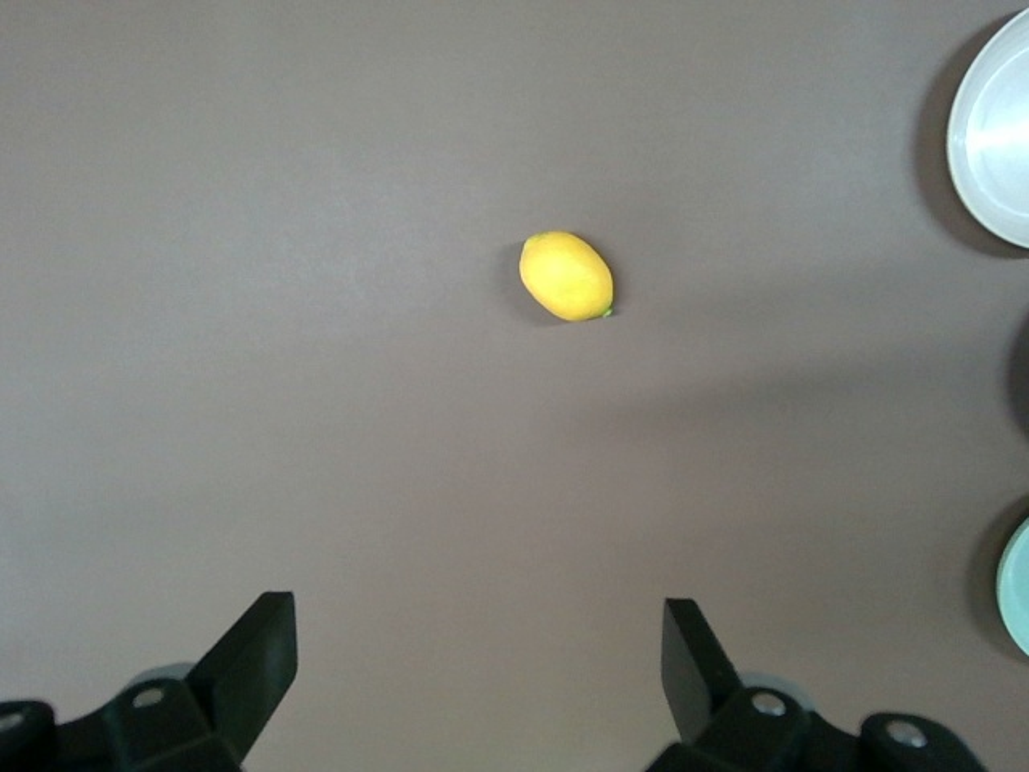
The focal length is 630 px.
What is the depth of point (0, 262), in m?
0.58
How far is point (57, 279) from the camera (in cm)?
57.8
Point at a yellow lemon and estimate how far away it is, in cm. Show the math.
Location: (566, 277)
Edges: (520, 276), (613, 276)
Size in the image = 613 - 520 = 93 px
Real size ≈ 7.7 cm
Distance = focal length · real size / size in the image = 630 · 7.7 / 93 = 52.2 cm
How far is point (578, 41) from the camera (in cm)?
51.8
